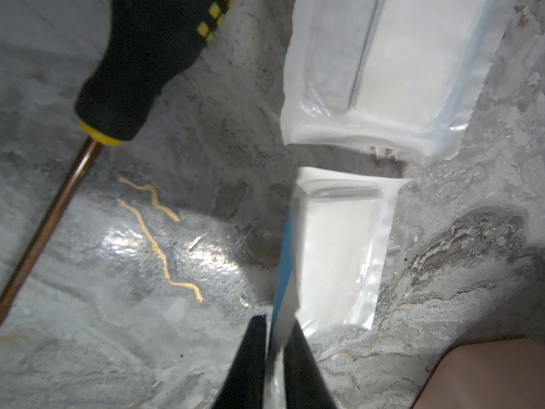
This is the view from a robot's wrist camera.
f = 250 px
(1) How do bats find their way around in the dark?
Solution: Most bats use echolocation, making high-pitched sounds and listening for the echoes.
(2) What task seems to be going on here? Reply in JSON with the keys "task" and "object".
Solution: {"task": "gripping or picking up an item", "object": "small white packet with a blue side"}
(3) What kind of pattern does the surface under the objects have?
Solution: Grey marble-like swirls and veins
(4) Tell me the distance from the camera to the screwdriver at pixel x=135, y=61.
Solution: Approximately 69 mm
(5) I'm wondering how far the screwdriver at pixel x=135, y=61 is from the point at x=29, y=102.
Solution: Approximately 45 mm
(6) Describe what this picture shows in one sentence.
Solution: A dark gripper is at a small white packet with a blue side, on a grey marbled surface with another white packet, a black and yellow screwdriver, two thin yellowish strands and part of a pinkish object nearby.
